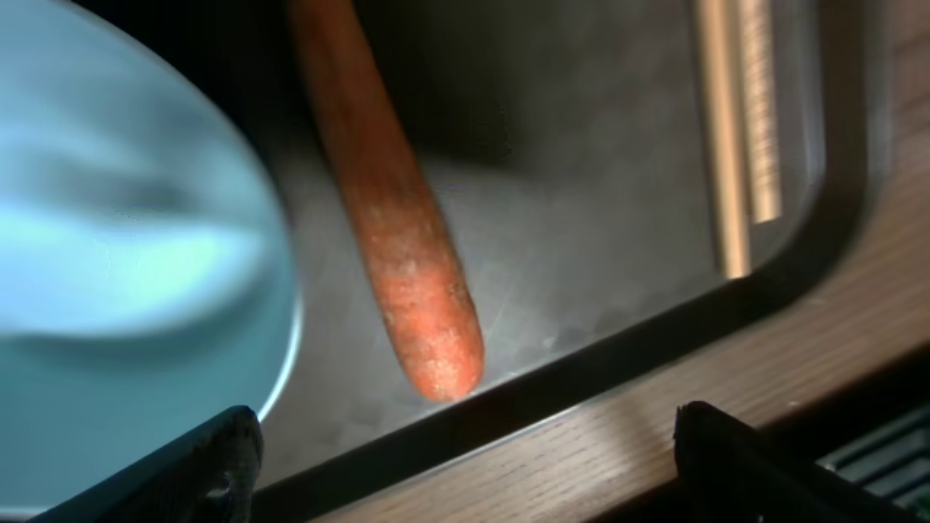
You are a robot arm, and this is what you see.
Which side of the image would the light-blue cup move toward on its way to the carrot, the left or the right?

Right.

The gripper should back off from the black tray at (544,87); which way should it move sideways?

Left.

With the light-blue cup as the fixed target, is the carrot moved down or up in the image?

Down.

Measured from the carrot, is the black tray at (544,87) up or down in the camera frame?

Up.

